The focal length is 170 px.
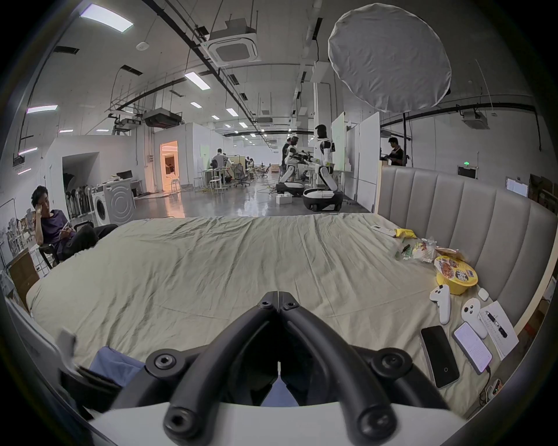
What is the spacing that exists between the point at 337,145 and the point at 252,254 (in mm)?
3864

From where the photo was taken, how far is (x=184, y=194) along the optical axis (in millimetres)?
5149

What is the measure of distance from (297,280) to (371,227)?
0.585m

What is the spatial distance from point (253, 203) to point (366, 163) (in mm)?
2464

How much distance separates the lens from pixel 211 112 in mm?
5985

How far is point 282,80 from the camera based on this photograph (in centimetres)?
495.4

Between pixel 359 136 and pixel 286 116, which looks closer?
pixel 359 136

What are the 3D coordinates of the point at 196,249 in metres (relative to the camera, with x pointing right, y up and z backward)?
(-0.337, -0.106, -0.608)

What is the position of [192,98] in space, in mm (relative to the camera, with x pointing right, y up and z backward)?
(-3795, 5454, -5154)

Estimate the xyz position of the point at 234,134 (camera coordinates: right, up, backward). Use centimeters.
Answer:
(-192.8, 386.0, -634.4)

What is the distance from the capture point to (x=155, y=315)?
28.5 centimetres

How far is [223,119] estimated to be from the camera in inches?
247.54

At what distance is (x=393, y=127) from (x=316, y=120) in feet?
16.632

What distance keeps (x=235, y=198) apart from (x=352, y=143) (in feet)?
10.517

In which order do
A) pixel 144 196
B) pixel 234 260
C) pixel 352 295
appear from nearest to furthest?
pixel 352 295
pixel 234 260
pixel 144 196

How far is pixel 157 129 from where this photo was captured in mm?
5296

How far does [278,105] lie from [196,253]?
7908 millimetres

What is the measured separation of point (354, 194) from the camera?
10.924 ft

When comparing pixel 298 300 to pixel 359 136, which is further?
pixel 359 136

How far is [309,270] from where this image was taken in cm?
49.6

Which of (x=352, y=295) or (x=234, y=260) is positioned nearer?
(x=352, y=295)

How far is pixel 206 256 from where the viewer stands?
1.847 ft

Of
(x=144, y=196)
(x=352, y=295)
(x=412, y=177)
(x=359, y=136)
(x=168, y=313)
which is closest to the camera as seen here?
(x=168, y=313)
